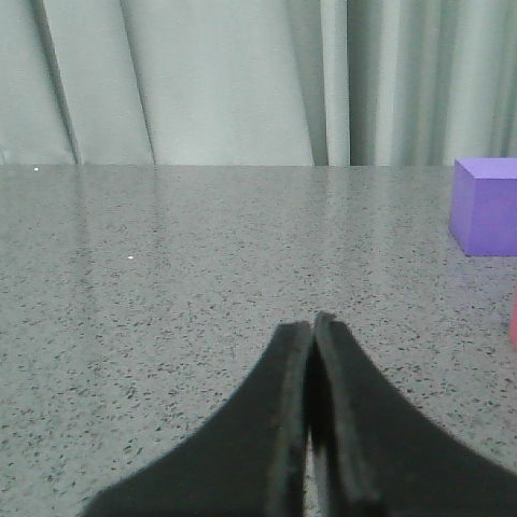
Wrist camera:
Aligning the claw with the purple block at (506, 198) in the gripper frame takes 5.6 inches right and 1.4 inches down.
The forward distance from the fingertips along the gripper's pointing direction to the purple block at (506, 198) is 10.3 inches.
